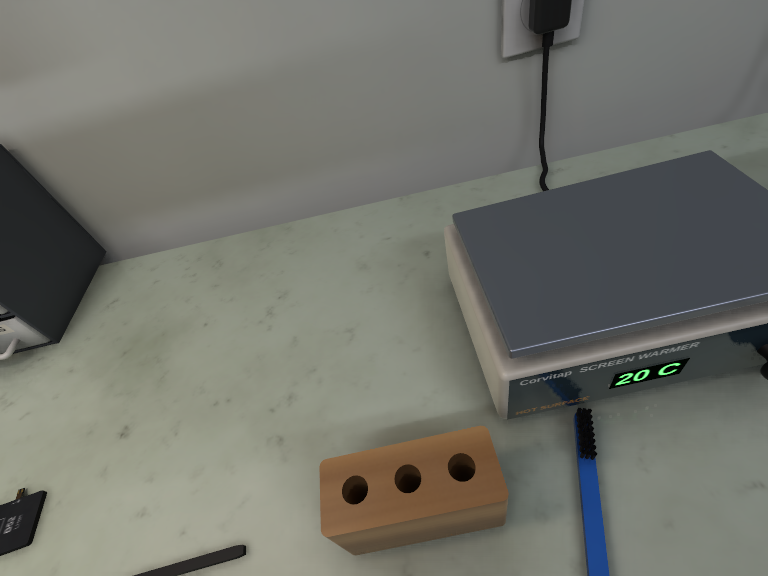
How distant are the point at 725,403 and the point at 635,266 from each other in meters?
0.114

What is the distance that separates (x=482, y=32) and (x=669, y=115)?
11.40 inches

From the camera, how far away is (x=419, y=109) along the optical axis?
472 mm

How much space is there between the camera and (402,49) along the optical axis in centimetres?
42.3

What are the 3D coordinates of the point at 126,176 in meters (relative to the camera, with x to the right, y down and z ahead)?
(-0.311, -0.135, 0.483)

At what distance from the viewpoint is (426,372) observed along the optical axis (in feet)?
1.065

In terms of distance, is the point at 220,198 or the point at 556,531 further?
the point at 220,198

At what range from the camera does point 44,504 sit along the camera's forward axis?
1.036 feet

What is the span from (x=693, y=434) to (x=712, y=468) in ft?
0.069

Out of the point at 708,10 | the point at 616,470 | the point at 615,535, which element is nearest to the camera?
the point at 615,535

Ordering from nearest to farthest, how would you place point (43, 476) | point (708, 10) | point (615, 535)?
point (615, 535)
point (43, 476)
point (708, 10)

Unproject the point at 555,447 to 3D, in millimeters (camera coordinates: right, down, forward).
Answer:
(115, 107, 268)

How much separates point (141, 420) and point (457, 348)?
28.2 cm

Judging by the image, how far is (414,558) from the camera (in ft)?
0.797

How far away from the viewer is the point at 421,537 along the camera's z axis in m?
0.238

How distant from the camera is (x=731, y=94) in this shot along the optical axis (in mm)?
511

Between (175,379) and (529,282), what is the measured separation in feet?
1.059

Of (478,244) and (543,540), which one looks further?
(478,244)

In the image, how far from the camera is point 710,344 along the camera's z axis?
0.238 m

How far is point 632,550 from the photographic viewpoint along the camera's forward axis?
0.225 metres

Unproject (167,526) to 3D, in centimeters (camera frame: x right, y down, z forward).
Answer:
(-15.5, 17.0, 28.5)

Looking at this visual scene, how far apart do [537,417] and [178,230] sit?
1.645 feet

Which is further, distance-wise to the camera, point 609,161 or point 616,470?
point 609,161
